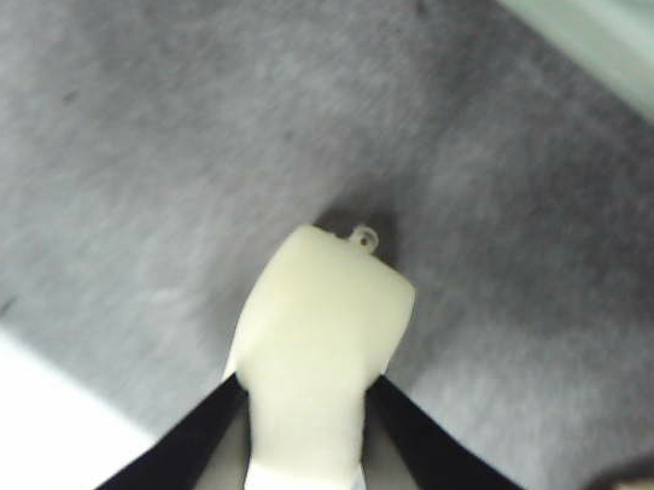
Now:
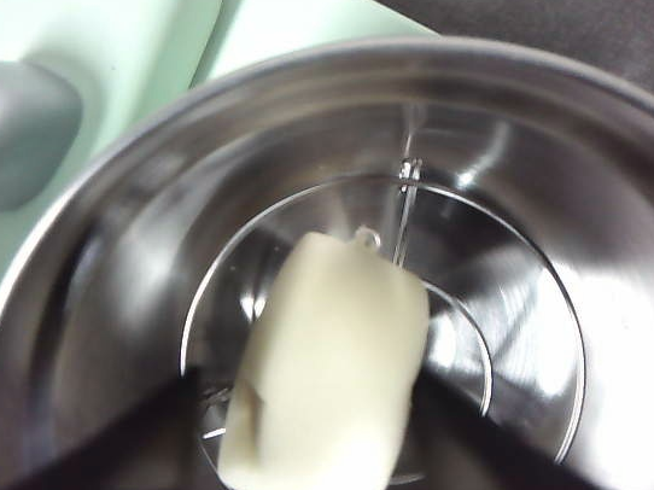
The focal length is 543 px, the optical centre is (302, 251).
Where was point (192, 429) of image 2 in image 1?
on the gripper
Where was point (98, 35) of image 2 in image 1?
out of view
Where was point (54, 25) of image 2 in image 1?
out of view
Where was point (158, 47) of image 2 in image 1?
out of view
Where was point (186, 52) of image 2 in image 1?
out of view
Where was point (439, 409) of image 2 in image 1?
on the gripper
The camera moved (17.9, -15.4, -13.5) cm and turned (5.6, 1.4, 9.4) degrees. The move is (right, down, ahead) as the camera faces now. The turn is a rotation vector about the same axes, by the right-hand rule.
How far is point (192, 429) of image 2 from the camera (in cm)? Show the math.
In image 1: it moves with the camera, so can't triangulate
Depth by eye ~ 11.0 cm
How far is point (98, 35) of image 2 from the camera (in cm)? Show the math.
In image 1: out of view, so can't triangulate
Depth by eye ~ 13.8 cm
